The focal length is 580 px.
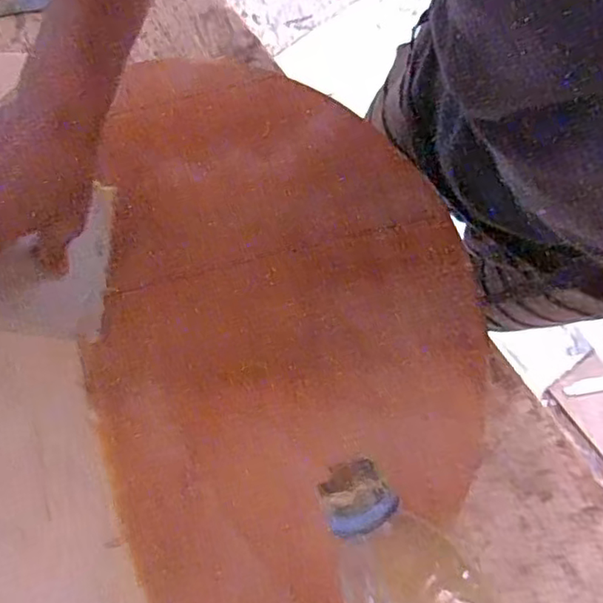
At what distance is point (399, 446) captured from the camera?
0.514m

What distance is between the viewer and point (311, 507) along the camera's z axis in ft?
1.587

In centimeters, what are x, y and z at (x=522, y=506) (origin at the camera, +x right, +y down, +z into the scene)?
(17.5, 16.3, 53.0)

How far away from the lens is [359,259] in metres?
0.508

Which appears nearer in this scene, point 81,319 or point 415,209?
point 81,319

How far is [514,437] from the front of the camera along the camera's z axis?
20.90 inches

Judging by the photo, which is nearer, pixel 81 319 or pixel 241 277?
pixel 81 319

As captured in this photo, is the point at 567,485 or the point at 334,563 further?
the point at 567,485

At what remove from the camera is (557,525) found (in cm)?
52.9

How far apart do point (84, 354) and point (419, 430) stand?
0.283 meters

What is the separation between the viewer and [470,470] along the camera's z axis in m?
0.526

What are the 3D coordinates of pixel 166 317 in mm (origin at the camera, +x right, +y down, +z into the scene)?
(-115, 11, 470)

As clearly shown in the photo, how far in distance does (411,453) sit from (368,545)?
0.261 ft

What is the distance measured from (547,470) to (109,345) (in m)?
0.377

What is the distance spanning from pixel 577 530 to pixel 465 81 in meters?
0.372

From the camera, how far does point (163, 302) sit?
18.43 inches

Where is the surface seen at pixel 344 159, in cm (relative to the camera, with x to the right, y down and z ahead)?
(3.4, -12.6, 50.1)

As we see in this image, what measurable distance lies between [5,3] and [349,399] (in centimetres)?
51.5

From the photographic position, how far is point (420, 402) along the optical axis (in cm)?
51.8

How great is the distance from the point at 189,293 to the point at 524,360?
1022mm

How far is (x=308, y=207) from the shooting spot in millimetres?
497
